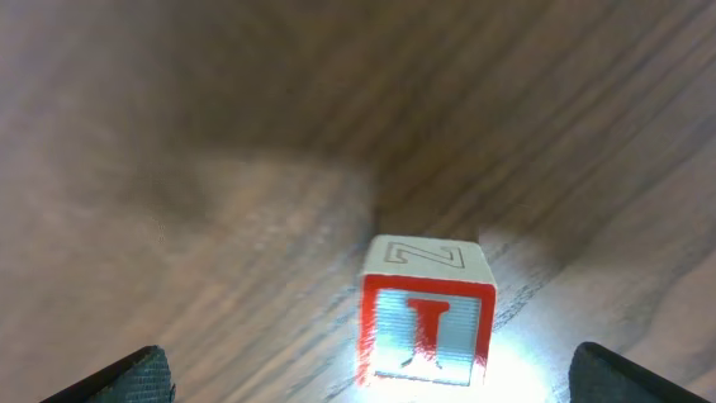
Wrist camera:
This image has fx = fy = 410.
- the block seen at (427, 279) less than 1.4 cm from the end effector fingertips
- No.
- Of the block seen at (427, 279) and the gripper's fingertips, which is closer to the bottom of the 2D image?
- The gripper's fingertips.
